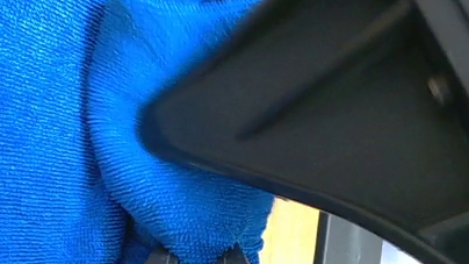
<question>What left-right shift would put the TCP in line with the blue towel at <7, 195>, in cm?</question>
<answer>Looks like 4.9 centimeters left.</answer>
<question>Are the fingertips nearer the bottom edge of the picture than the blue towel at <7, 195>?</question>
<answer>Yes.</answer>
